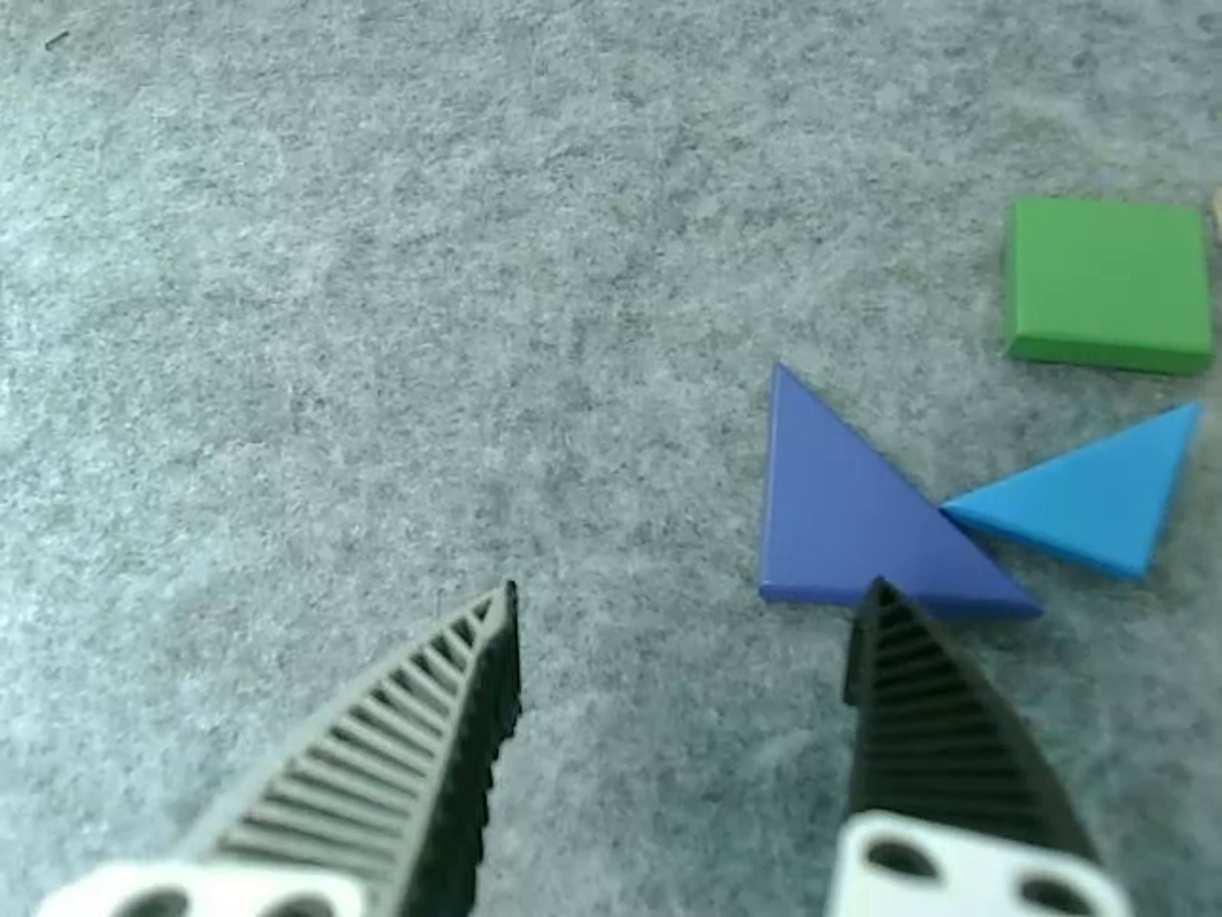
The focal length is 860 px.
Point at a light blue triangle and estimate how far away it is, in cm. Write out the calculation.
Pixel: (1089, 501)
Edges: (1068, 453), (1119, 576)
Size in pixels = √((1119 − 1068)² + (576 − 453)²) = 133 px
Actual size ≈ 2.0 cm
Depth = focal length × actual size / size in pixels = 860 × 2.0 / 133 = 12.9 cm
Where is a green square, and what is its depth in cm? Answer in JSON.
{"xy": [1108, 279], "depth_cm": 14.7}
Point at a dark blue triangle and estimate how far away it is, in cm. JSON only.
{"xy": [841, 516], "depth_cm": 14.0}
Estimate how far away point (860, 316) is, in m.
0.164
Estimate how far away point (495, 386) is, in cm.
17.2
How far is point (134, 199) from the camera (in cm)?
21.3
